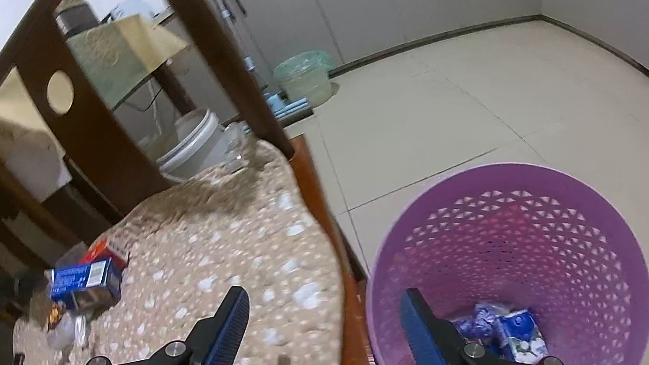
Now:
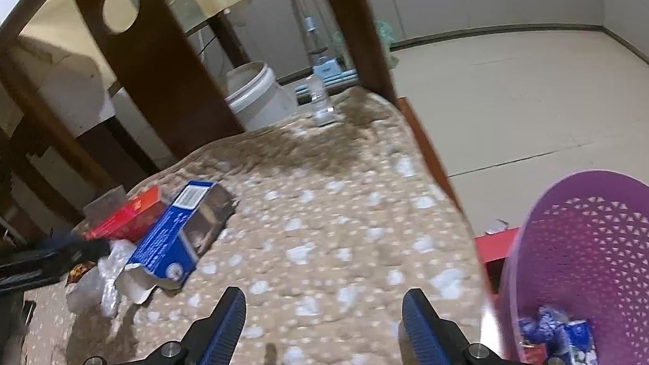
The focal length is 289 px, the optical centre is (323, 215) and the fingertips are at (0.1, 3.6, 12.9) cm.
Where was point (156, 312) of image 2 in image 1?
[115, 343]
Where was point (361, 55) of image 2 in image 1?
[246, 111]
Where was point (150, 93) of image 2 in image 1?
[93, 163]
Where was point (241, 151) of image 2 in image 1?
[170, 203]
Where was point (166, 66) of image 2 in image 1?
[101, 141]
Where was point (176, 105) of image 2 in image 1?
[114, 171]
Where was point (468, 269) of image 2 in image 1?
[327, 282]
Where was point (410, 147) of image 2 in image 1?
[289, 183]
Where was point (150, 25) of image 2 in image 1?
[83, 107]
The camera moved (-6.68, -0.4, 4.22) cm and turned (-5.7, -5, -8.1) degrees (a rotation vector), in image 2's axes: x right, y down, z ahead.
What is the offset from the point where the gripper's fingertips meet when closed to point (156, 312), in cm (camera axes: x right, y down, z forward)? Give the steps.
Same point in image 1: (115, 343)
Lens distortion: too large to triangulate
Depth ~ 20.9 cm
Right of the camera ~ -14.4 cm
Down from the camera ~ 8.3 cm
From the fingertips = (right, down, depth) - fingertips = (-14.4, 8.3, 20.9) - (0.1, 3.6, 12.9) = (-14.5, 4.7, 8.0) cm
Between the fingers? no
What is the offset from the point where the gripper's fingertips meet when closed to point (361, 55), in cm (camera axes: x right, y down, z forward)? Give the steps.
Same point in image 1: (246, 111)
Lens distortion: too large to triangulate
Depth ~ 21.0 cm
Right of the camera ~ 3.2 cm
Down from the camera ~ -13.2 cm
From the fingertips = (right, down, depth) - fingertips = (3.2, -13.2, 21.0) - (0.1, 3.6, 12.9) = (3.1, -16.8, 8.1) cm
Between the fingers? no
